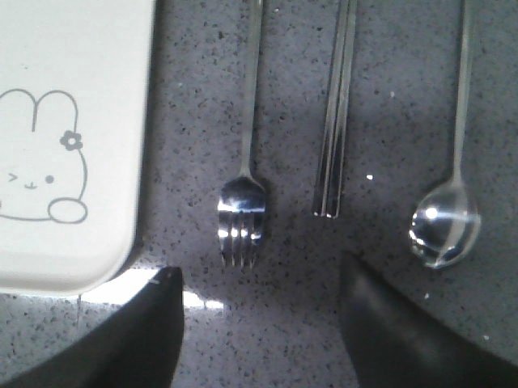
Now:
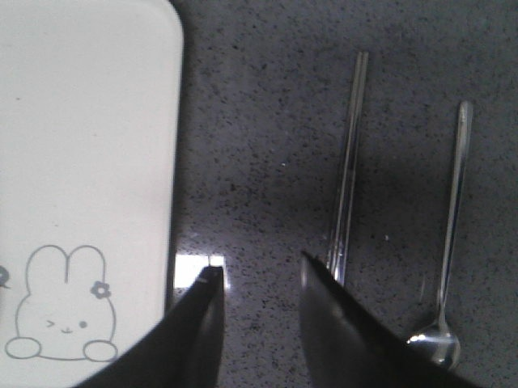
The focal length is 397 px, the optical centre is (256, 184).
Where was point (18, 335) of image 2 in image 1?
out of view
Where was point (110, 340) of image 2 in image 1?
[79, 198]
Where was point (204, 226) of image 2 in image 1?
[189, 76]
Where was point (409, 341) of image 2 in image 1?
[419, 206]
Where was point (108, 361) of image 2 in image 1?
[76, 223]
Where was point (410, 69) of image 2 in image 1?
out of view
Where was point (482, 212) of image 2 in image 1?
[497, 65]
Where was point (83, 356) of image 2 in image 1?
[48, 215]
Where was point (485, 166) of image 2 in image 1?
[498, 18]
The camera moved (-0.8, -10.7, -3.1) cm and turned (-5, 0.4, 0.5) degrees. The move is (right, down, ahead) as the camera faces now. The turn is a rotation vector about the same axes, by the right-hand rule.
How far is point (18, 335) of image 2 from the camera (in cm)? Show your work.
In image 1: out of view, so can't triangulate
Estimated depth ≈ 24.6 cm
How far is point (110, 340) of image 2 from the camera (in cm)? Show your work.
In image 1: (79, 198)
Lens distortion: small
With the camera's turn undone = (79, 198) rotated by (5, -0.4, -0.5) degrees = (76, 165)
Shift in y = 165 − 340 = -175 px
Pixels from centre = 165 − 184 = -19 px
Depth = (focal length × move down − pixels from centre × move ahead) / shift = (397 × (-10.7) − (-19) × (-3.1)) / (-175) = (-4247.9 − 58.9) / (-175) = -4306.8 / (-175) = 24.6 cm
